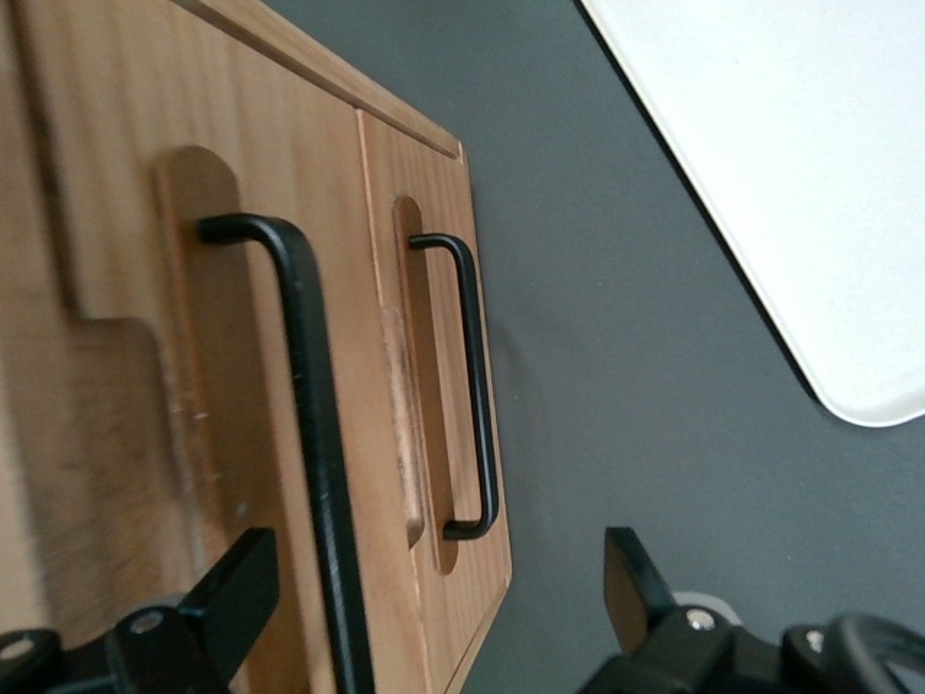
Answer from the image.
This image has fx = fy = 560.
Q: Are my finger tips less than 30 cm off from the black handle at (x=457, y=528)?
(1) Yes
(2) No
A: (1)
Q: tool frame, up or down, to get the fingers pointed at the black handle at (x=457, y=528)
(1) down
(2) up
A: (1)
